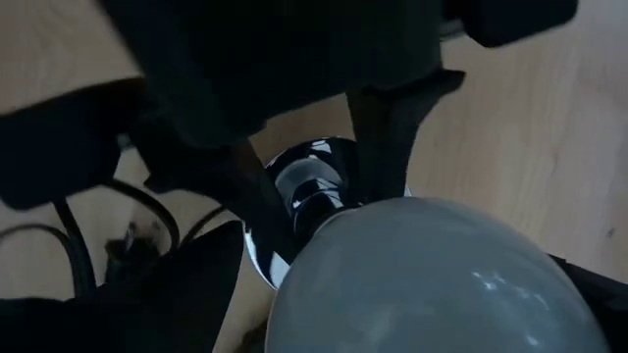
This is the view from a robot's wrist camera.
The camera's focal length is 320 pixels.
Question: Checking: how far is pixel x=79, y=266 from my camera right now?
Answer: 7.1 inches

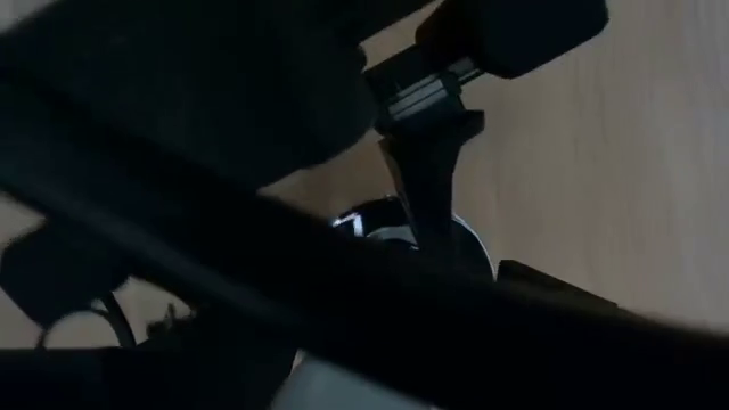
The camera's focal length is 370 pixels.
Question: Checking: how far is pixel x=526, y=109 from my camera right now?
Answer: 7.5 inches

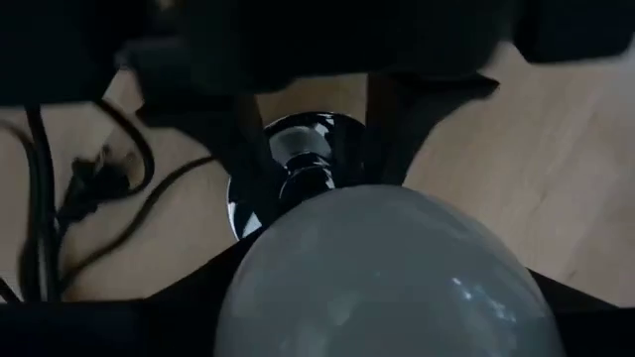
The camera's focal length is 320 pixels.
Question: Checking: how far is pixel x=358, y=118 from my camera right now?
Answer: 7.4 inches

